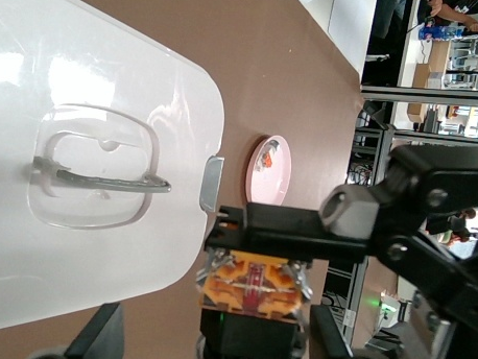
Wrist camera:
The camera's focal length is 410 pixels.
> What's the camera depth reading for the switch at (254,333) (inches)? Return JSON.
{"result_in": 6.6}
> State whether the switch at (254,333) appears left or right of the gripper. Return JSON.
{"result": "right"}
